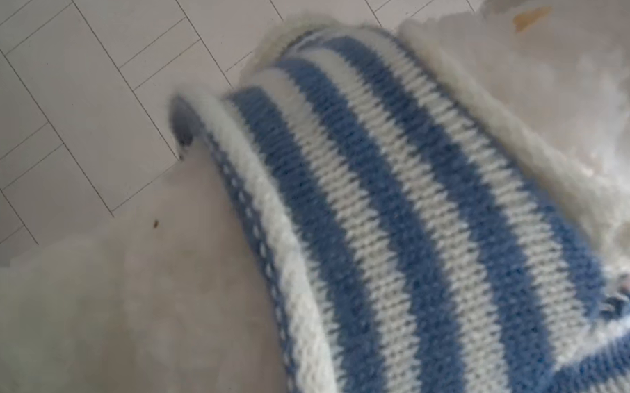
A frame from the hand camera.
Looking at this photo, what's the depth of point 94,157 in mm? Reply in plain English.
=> It's roughly 738 millimeters from the lens.
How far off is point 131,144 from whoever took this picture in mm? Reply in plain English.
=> Maybe 742 millimeters.
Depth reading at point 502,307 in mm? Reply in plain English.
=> Close to 86 millimeters.
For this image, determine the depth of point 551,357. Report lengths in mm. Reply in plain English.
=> It's 87 millimeters away.
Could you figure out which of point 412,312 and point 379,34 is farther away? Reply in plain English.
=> Point 379,34.
